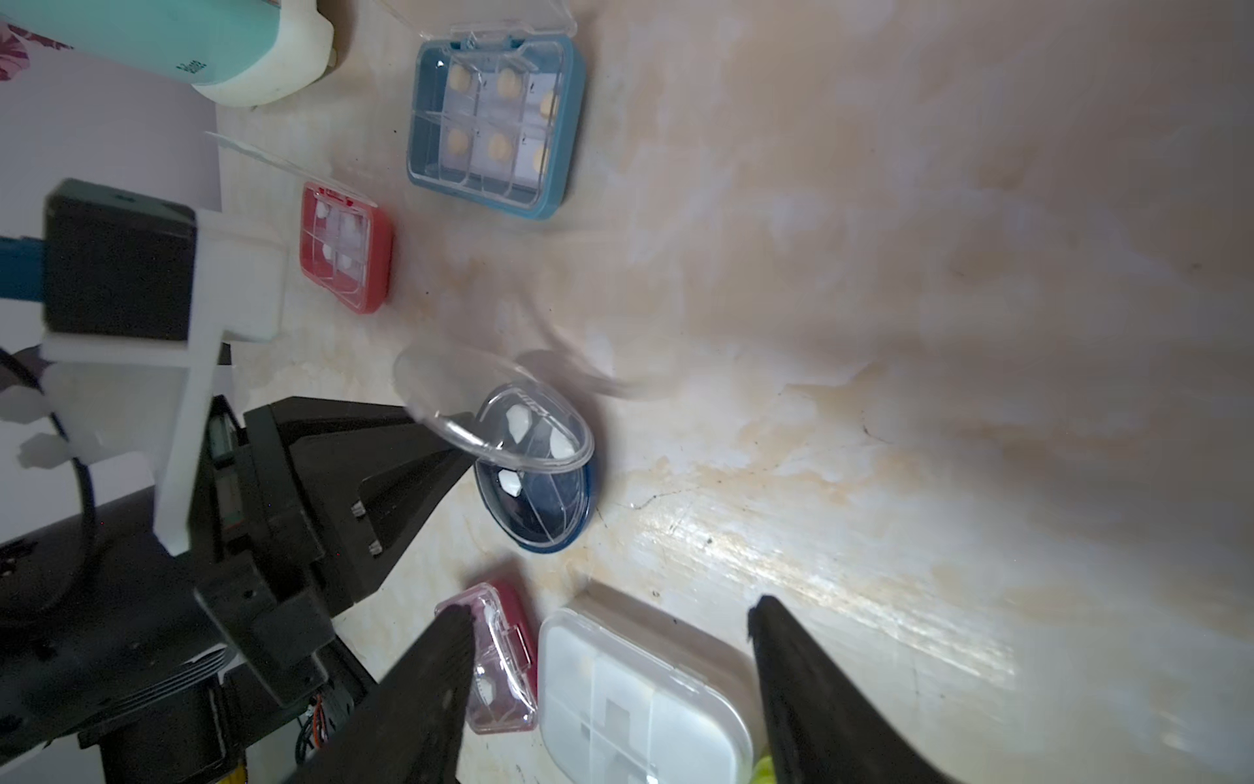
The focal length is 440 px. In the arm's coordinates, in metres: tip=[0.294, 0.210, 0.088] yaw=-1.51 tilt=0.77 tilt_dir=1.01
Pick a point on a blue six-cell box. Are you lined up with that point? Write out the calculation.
Blue six-cell box: pixel (496, 128)
Spot straight below the gripper: (755, 525)
Error right in the picture ≈ -0.131 m
Error up in the picture ≈ 0.163 m
Picture right, in the arm's axes = (cos(yaw), sin(yaw)) = (cos(-1.51), sin(-1.51)) = (0.061, -0.998)
Picture up, in the arm's axes = (-sin(yaw), cos(yaw)) = (0.998, 0.061)
Move = error right × picture right + error up × picture up = -0.131 × (0.061, -0.998) + 0.163 × (0.998, 0.061) = (0.155, 0.141) m
Goal = tip + move = (0.294, 0.210) + (0.155, 0.141) = (0.449, 0.351) m
Distance to move = √(0.155² + 0.141²) = 0.210 m
Lined up (within 0.02 m)? 0.210 ≥ 0.02, so no
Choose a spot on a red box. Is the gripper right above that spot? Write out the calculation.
Red box: pixel (346, 255)
Spot straight below the gripper: (755, 525)
Error right in the picture ≈ -0.295 m
Error up in the picture ≈ 0.123 m
Picture right, in the arm's axes = (cos(yaw), sin(yaw)) = (cos(-1.51), sin(-1.51)) = (0.061, -0.998)
Picture up, in the arm's axes = (-sin(yaw), cos(yaw)) = (0.998, 0.061)
Move = error right × picture right + error up × picture up = -0.295 × (0.061, -0.998) + 0.123 × (0.998, 0.061) = (0.105, 0.302) m
Goal = tip + move = (0.294, 0.210) + (0.105, 0.302) = (0.399, 0.512) m
Distance to move = √(0.105² + 0.302²) = 0.320 m
Lined up (within 0.02 m)? 0.320 ≥ 0.02, so no
